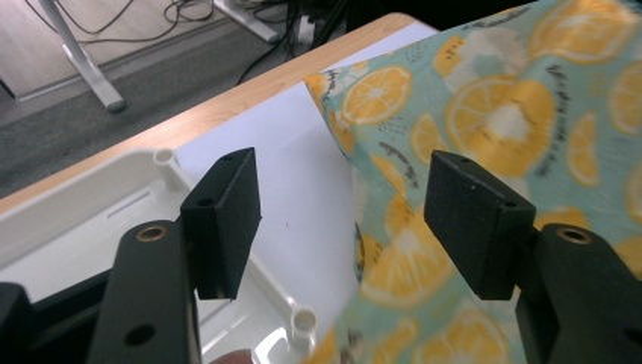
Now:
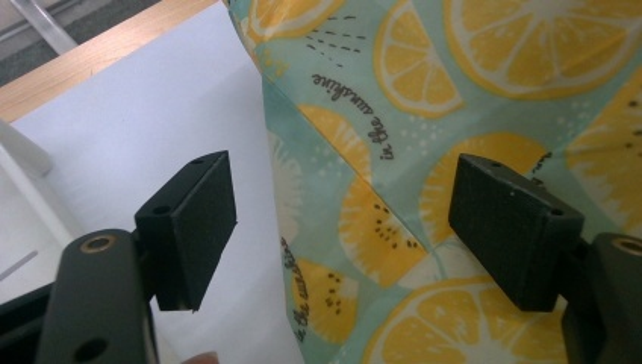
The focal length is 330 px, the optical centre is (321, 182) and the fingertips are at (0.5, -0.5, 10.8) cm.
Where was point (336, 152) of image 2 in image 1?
[386, 179]
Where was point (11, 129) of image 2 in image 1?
[175, 151]
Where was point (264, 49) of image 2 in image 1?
[356, 128]
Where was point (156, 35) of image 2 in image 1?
[243, 106]
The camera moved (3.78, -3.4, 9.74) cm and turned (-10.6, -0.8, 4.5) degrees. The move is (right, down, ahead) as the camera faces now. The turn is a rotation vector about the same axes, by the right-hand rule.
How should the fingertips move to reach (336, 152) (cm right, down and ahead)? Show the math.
In image 1: (386, 179)
Lens distortion: small
Without the rotation = (386, 179) rotated by (10.6, 0.8, -4.5) degrees = (389, 112)
Disparity in x = 389 − 336 = 53 px
Pixels from centre = 389 − 321 = 68 px
Depth = (focal length × move right − pixels from centre × move ahead) / disparity = (330 × 3.78 − 68 × 9.74) / 53 = (1247.4 − 662.32) / 53 = 585.08 / 53 = 11.0 cm
Right of the camera = (x − centre x) × depth / focal length = (336 − 321) × 11.0 / 330 = 0.5 cm
Down from the camera = (y − centre y) × depth / focal length = (152 − 182) × 11.0 / 330 = -1.0 cm
Offset = (right, down, depth) − fingertips = (0.5, -1.0, 11.0) − (0.5, -0.5, 10.8) = (0.0, -0.5, 0.2) cm
Would closing now pinch that exact spot? yes
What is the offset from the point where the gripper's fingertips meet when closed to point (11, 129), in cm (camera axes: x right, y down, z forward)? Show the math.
In image 1: (175, 151)
Lens distortion: small
Without the rotation = (175, 151) rotated by (10.6, 0.8, -4.5) degrees = (171, 100)
Disparity in x = 171 − 11 = 160 px
Pixels from centre = 171 − 321 = -150 px
Depth = (focal length × move right − pixels from centre × move ahead) / disparity = (330 × 3.78 − (-150) × 9.74) / 160 = (1247.4 − (-1461)) / 160 = 2708.4 / 160 = 16.9 cm
Right of the camera = (x − centre x) × depth / focal length = (11 − 321) × 16.9 / 330 = -15.9 cm
Down from the camera = (y − centre y) × depth / focal length = (129 − 182) × 16.9 / 330 = -2.7 cm
Offset = (right, down, depth) − fingertips = (-15.9, -2.7, 16.9) − (0.5, -0.5, 10.8) = (-16.4, -2.2, 6.1) cm
Would closing now pinch that exact spot? no
